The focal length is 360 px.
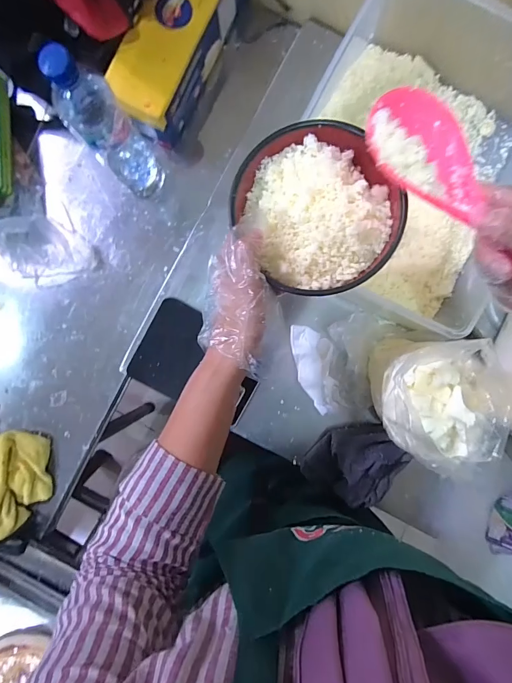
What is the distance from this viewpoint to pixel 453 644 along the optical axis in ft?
0.61

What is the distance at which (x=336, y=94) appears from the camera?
0.47 m

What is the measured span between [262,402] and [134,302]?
25.3 cm

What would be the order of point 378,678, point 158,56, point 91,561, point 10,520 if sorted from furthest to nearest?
point 10,520, point 158,56, point 91,561, point 378,678

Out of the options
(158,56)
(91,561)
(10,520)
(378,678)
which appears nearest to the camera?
(378,678)

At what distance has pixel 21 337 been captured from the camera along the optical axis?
22.69 inches

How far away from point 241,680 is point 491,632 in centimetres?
13.1

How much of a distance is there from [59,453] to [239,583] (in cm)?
42.2

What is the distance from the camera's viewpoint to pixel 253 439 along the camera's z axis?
54.1 centimetres

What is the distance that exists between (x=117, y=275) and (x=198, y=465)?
0.37 meters

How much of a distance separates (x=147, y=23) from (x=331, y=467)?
658mm

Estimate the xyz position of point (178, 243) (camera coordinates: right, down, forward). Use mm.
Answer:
(-121, -154, 566)

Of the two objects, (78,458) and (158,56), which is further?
(78,458)

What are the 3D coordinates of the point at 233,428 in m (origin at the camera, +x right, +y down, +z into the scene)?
(-0.034, 0.128, 0.534)

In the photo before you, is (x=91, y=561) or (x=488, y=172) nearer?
(x=91, y=561)

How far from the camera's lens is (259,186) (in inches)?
13.01

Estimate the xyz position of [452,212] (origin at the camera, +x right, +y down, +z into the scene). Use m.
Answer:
(0.142, -0.093, 0.262)

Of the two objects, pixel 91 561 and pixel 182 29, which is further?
pixel 182 29

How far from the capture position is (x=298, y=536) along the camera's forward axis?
14.41 inches

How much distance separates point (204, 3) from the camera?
48.7cm

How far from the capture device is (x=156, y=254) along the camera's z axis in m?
0.57

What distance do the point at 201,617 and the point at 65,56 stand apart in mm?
499

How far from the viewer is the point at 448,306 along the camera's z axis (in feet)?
1.62
